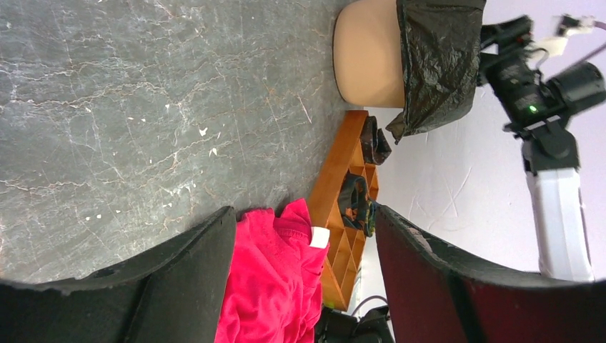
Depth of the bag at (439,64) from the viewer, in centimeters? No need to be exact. 50 centimeters
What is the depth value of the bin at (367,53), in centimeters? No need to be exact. 56 centimeters
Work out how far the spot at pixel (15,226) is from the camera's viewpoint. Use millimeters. 171 millimeters
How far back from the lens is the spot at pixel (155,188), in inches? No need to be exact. 10 inches
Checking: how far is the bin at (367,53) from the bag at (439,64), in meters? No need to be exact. 0.13 meters
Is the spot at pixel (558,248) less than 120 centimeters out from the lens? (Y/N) Y
